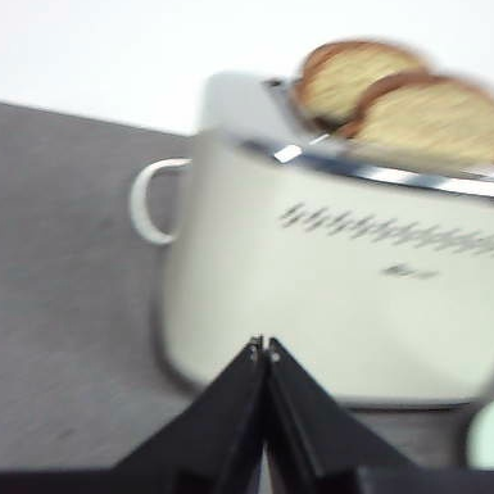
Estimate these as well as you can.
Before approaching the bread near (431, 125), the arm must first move 9.6 centimetres right and 1.6 centimetres up.
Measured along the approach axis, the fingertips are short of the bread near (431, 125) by 22.1 centimetres.
